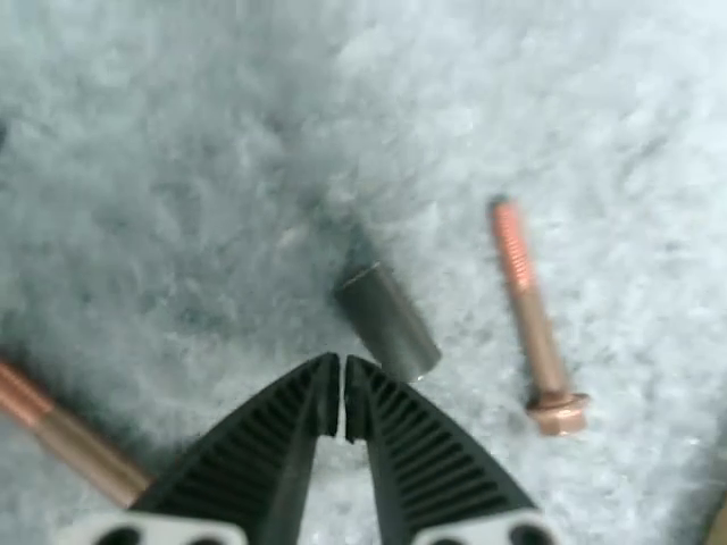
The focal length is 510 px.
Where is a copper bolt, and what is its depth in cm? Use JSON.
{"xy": [536, 324], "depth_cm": 16.0}
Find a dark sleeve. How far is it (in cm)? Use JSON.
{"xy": [389, 321], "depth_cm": 14.4}
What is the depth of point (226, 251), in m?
0.143
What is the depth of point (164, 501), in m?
0.079
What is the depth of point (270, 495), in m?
0.082
